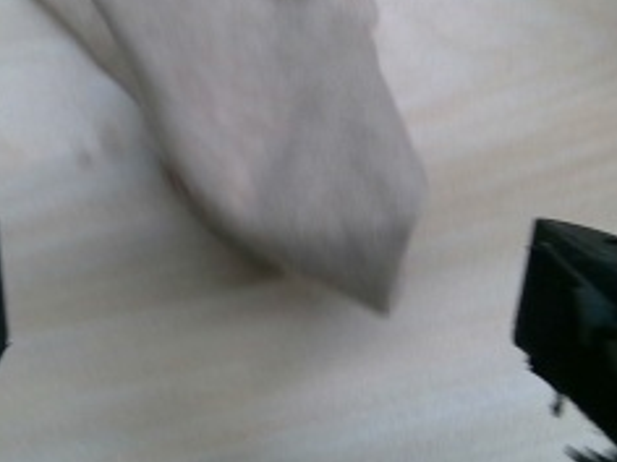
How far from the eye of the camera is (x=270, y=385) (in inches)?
6.28

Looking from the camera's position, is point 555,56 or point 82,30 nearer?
point 82,30

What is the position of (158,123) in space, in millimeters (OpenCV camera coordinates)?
(-43, -31, 157)

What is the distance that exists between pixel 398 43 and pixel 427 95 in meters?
0.018

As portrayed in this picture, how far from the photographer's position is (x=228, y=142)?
0.532 feet

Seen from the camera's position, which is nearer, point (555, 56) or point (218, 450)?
point (218, 450)

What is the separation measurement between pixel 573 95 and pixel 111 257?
146 mm

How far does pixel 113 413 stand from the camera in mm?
149

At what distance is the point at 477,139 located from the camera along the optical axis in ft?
0.582

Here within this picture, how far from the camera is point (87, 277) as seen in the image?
0.150 meters

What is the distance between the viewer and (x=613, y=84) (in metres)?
0.188

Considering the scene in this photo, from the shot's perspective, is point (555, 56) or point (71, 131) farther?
point (555, 56)

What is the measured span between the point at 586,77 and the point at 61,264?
16.6 cm

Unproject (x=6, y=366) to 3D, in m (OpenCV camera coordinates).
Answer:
(-0.082, 0.037, 0.144)

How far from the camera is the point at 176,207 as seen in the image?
0.516 ft

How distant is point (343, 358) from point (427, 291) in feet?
0.102

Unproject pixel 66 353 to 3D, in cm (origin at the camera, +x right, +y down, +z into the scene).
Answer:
(-6.6, 3.4, 14.8)

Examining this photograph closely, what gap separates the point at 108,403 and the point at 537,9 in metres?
0.173

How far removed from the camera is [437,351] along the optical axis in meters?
0.171

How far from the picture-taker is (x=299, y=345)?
0.162m

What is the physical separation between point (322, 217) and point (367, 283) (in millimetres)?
22
